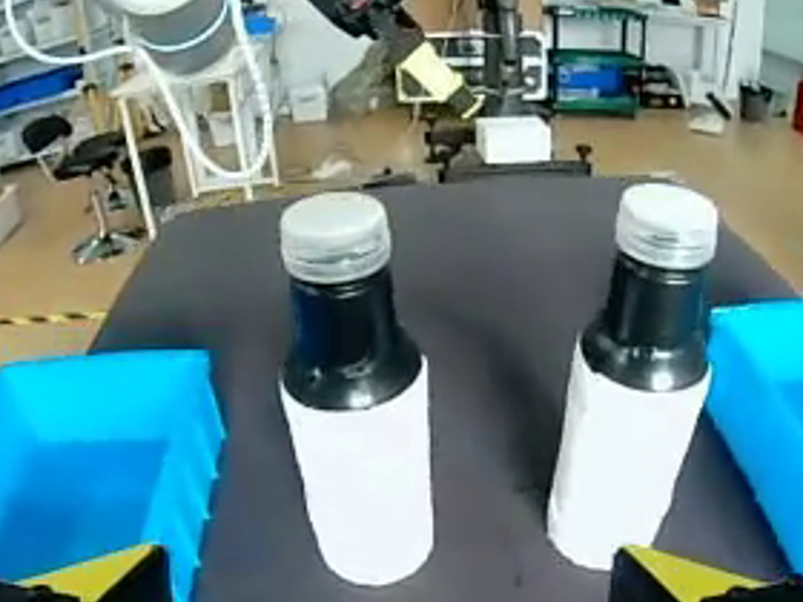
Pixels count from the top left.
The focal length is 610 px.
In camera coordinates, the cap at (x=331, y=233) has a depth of 0.21 metres.
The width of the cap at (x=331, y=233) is 0.04 metres.
